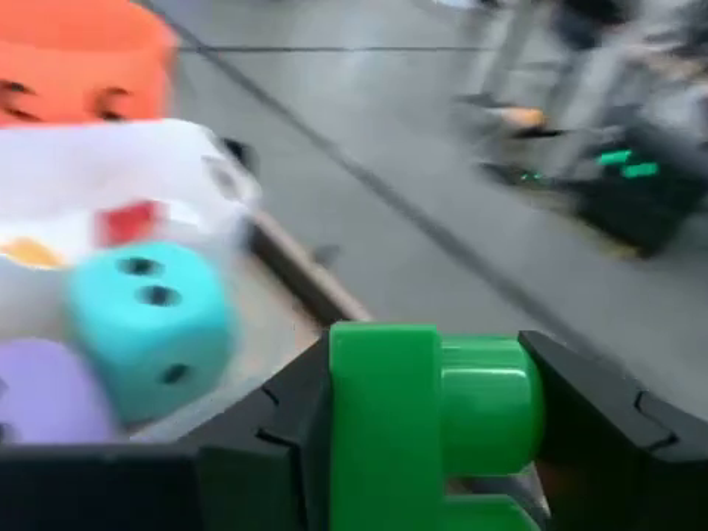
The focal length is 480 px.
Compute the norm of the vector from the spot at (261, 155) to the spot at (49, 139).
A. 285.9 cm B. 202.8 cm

B

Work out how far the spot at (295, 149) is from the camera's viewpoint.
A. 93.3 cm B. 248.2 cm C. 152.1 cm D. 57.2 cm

B

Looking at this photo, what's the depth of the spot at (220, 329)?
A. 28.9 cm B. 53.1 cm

A

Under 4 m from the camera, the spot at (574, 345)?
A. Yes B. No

A

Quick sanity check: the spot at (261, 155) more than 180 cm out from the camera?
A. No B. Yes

B

